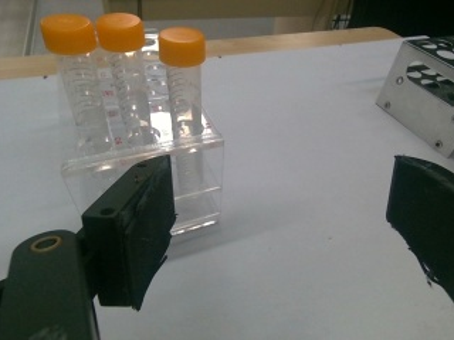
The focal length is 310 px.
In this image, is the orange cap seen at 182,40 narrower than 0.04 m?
Yes.
